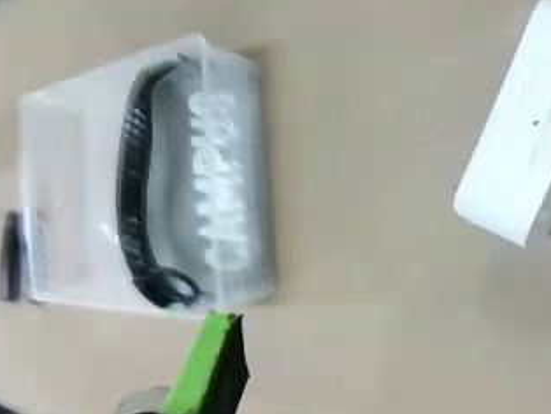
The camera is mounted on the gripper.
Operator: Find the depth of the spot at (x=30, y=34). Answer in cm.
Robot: roughly 77.1 cm
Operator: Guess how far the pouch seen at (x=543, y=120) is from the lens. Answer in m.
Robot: roughly 0.303 m
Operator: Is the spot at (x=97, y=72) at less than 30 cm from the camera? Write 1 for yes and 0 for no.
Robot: 0
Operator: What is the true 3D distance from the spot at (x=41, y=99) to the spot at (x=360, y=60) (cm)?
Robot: roughly 36.3 cm
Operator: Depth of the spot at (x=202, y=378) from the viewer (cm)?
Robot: roughly 12.1 cm
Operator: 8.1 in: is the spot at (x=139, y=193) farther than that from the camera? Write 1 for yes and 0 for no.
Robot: 1
